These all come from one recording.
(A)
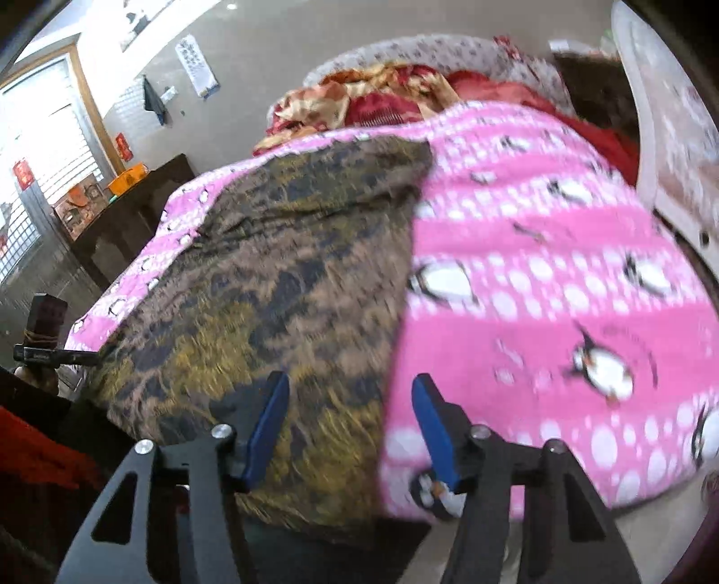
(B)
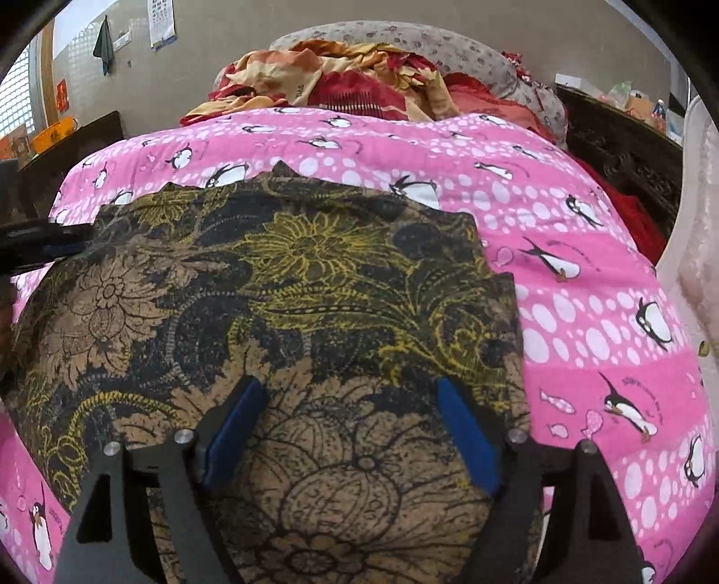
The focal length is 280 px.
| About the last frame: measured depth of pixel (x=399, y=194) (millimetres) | 232 |
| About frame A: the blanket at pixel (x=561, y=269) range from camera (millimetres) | 164 |
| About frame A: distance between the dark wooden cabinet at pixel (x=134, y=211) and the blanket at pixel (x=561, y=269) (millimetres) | 1966 |
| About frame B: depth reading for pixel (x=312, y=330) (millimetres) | 132 |
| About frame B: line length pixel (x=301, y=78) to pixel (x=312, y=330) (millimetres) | 747 |
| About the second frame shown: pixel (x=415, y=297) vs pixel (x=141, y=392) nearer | pixel (x=141, y=392) |
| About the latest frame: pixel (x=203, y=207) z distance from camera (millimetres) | 205 |
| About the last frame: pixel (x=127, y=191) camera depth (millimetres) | 265 |
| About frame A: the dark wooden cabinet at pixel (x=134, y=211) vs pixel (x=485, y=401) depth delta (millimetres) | 1143 |
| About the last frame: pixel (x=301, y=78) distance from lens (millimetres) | 536 |
